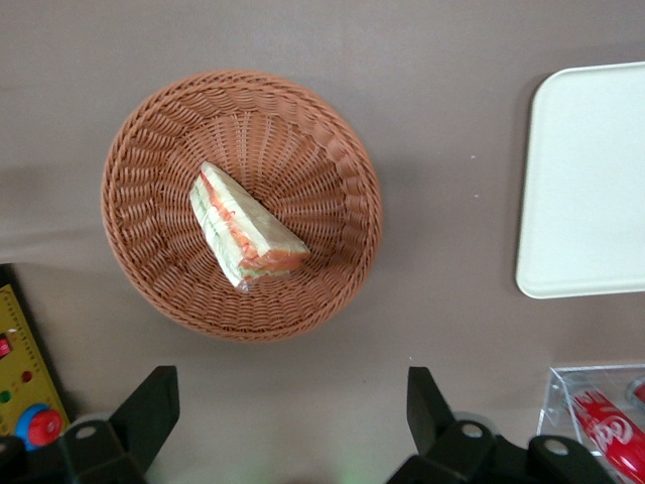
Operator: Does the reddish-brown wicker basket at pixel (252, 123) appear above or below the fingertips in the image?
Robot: above
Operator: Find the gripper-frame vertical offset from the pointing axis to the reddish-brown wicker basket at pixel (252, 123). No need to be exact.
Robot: 14 cm up
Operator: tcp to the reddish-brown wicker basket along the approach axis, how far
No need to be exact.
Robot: 28 cm
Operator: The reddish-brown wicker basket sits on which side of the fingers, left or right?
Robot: left
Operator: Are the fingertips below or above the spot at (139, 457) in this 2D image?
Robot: above
